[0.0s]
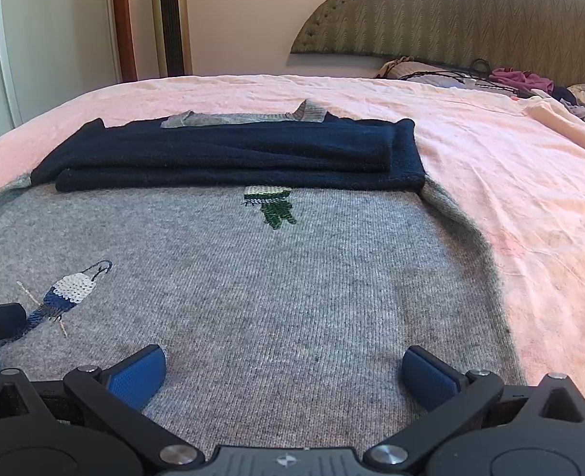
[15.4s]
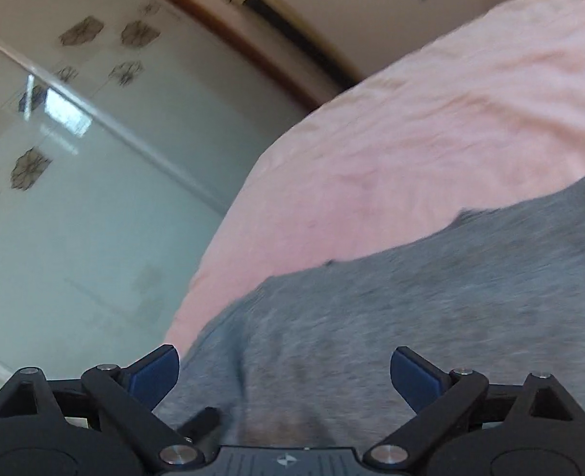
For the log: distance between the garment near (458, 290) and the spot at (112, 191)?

Approximately 91.2 cm.

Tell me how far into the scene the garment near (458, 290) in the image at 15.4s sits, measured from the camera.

It's 20.1 cm away.

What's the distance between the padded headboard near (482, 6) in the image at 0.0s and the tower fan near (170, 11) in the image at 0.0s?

Looks like 118.6 cm.

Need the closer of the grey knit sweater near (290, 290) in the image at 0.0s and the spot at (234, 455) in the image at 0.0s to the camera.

Should be the spot at (234, 455) in the image at 0.0s.

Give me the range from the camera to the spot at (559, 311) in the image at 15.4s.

Around 13.9 cm.

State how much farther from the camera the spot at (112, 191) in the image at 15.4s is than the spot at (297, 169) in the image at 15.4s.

by 26.9 cm

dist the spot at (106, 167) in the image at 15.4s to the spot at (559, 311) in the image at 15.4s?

Around 101.7 cm.

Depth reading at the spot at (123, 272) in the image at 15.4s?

Somewhere near 84.7 cm.

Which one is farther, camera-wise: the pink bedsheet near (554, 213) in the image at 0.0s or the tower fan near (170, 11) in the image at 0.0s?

I'd go with the tower fan.

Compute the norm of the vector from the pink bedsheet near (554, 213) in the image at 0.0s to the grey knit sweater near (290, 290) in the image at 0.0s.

Around 22.1 cm.

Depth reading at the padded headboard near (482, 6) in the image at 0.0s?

Close to 106.5 cm.

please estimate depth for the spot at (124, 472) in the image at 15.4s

The spot at (124, 472) in the image at 15.4s sits about 4.6 cm away.

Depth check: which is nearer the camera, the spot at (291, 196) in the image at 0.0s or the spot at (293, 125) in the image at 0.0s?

the spot at (291, 196) in the image at 0.0s

